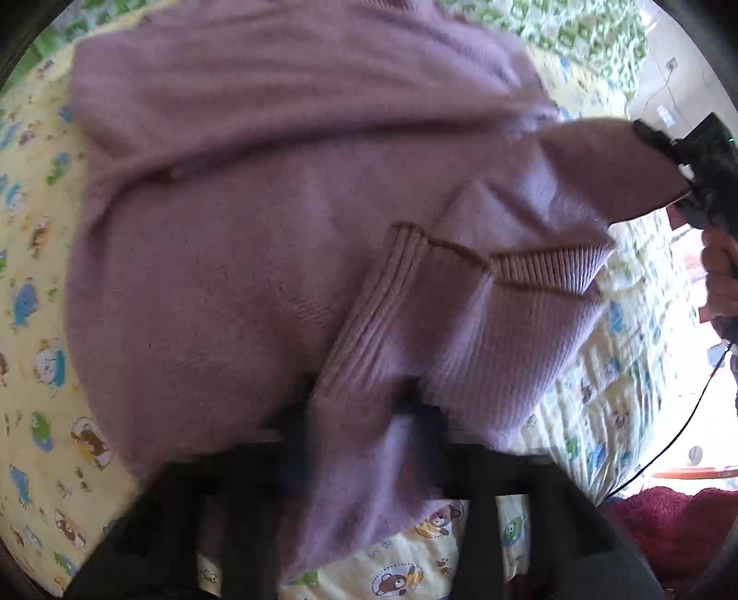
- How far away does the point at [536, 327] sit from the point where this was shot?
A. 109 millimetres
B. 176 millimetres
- A
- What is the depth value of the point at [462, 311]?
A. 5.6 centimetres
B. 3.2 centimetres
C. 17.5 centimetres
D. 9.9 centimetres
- D
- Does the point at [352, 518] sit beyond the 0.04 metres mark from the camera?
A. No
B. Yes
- B
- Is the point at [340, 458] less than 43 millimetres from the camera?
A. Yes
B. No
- B
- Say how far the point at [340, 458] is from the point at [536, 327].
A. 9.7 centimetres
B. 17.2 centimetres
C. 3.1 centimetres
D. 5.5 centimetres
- A
